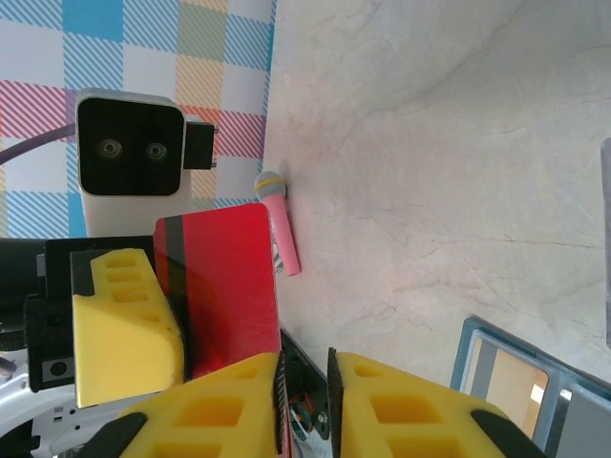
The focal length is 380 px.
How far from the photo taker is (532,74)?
0.846ft

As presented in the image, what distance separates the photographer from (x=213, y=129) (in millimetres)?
181

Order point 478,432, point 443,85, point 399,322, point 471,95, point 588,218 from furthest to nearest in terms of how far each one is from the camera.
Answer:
point 399,322 → point 443,85 → point 471,95 → point 588,218 → point 478,432

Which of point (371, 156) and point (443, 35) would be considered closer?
point (443, 35)

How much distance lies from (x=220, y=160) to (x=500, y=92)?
1.887 ft

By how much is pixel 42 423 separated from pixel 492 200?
19.24 inches

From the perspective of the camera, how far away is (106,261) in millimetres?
133

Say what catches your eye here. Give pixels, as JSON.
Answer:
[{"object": "card", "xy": [224, 287]}]

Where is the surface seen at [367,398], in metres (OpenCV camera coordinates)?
(0.012, 0.030, 0.067)

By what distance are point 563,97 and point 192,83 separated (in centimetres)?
62.5

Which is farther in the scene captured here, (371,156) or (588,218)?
(371,156)

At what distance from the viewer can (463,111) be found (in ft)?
1.017

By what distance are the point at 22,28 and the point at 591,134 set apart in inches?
29.47

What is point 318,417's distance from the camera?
516mm

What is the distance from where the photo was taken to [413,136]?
1.189 feet

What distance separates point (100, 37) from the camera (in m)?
0.624

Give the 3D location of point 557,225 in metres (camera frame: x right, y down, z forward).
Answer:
(0.168, -0.003, 0.244)

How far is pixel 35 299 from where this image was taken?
6.04 inches
